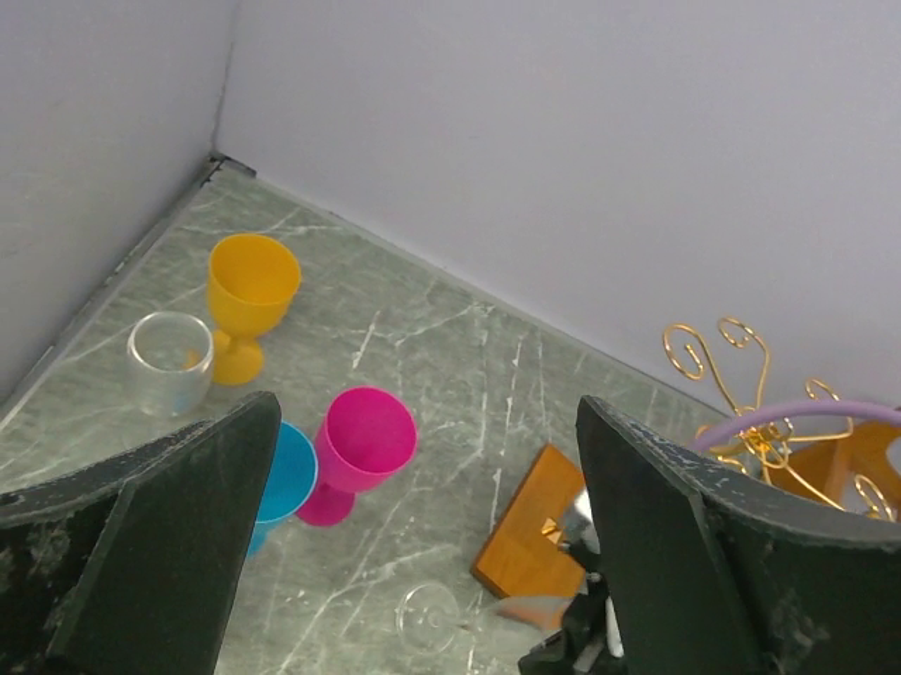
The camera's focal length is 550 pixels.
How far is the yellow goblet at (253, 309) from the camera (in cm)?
50.7
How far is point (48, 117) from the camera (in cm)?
40.4
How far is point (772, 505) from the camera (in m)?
0.077
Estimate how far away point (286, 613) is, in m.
0.521
